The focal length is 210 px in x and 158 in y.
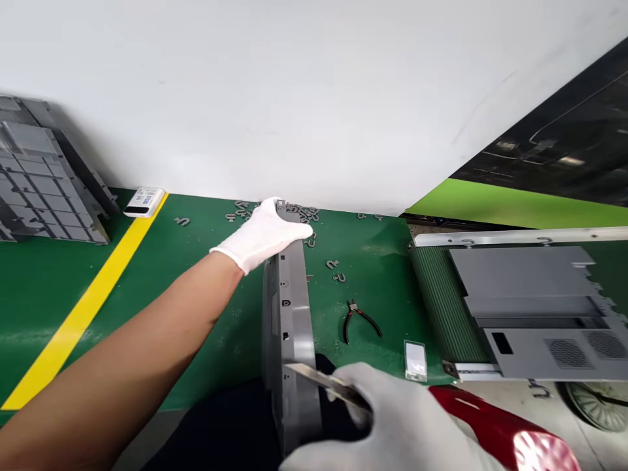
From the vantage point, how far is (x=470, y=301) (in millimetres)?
533

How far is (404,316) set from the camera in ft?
2.090

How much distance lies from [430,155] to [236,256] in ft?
2.088

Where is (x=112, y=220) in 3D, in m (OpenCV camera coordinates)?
(-0.586, -0.058, 0.627)

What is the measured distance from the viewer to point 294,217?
0.308 m

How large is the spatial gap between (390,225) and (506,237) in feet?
1.210

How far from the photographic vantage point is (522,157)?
3.371 ft

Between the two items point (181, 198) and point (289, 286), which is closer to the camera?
point (289, 286)

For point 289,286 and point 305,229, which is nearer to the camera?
point 289,286

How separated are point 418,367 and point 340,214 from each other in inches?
27.08

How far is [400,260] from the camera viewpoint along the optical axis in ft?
2.509

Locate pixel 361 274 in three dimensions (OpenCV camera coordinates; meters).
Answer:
(0.161, 0.173, 0.695)

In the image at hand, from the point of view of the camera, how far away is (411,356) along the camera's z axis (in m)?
0.575

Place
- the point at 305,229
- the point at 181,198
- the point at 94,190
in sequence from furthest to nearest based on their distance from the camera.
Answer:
the point at 181,198 → the point at 94,190 → the point at 305,229

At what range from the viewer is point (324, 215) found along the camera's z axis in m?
0.814

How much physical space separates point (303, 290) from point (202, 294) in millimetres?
106

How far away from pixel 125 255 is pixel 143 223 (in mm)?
135

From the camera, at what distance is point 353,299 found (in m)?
0.638

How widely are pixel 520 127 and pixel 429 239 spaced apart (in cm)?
88.0

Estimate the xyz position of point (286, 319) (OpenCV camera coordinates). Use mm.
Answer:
(-30, 120, 224)

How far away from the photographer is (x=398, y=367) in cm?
55.0

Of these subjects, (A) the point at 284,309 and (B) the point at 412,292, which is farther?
(B) the point at 412,292

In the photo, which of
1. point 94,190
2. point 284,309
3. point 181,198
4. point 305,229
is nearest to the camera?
point 284,309
